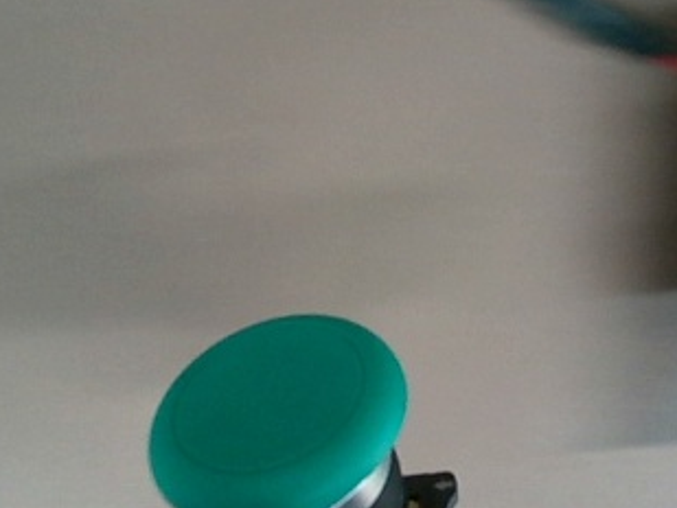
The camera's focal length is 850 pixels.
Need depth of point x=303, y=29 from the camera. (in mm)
221 millimetres
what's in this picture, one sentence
A round green cap or button top with a silvery rim and black parts below it, in front of a blurry pale grey background.
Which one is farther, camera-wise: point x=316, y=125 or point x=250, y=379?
Point x=316, y=125
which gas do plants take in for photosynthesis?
carbon dioxide
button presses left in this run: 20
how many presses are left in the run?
20 presses
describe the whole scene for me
A smooth green disc-shaped cap sits at the bottom of the frame, with a bit of silvery rim and a black part showing beside it. The background is a plain greyish surface, out of focus with soft shadows. Along the right side there are blurry dark areas, plus a bluish curved shape and a bit of red in the top corner.
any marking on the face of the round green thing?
a faint circular ring near its edge
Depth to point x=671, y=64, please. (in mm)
223 millimetres
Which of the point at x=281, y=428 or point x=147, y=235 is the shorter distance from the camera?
The point at x=281, y=428
